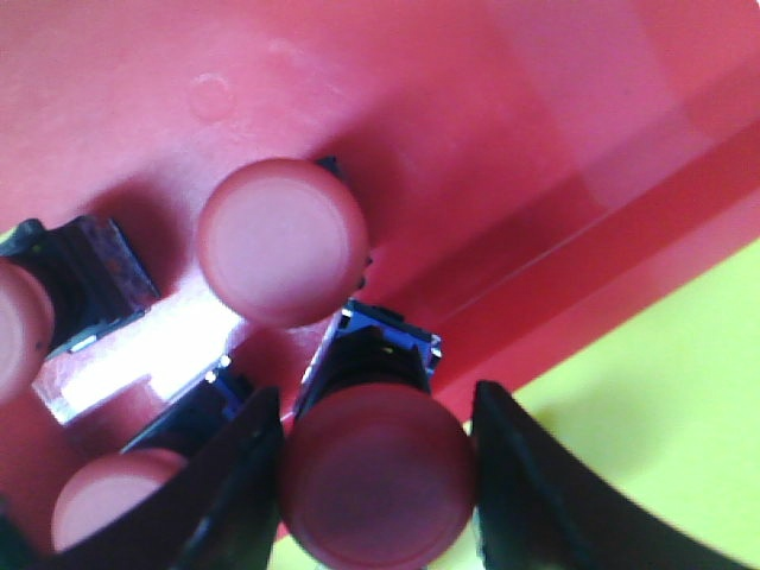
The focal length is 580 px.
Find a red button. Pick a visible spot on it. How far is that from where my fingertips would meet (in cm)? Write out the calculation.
Where the fingertips would meet: pixel (391, 431), depth ≈ 11.7 cm
Red button: pixel (378, 463), depth ≈ 9.5 cm
Ahead = object depth − fingertip depth = 9.5 − 11.7 = -2.2 cm
Right of the fingertips ≈ -0.3 cm
Down from the fingertips ≈ -0.1 cm
Total distance = √(ahead² + right² + down²) = √((-2.2)² + (-0.3)² + (-0.1)²) = 2.2 cm
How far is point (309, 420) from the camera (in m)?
0.099
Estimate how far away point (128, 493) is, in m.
0.135
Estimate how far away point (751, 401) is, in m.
0.216
